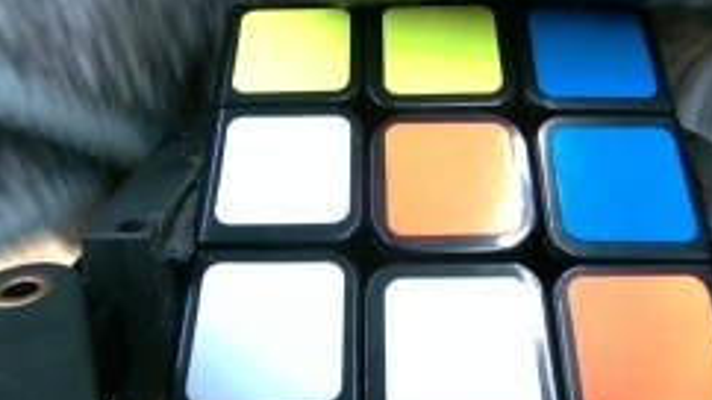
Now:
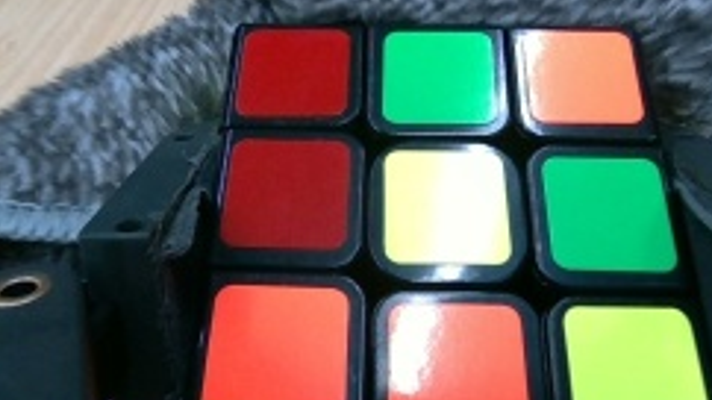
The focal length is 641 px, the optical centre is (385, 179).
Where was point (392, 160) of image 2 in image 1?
[394, 131]
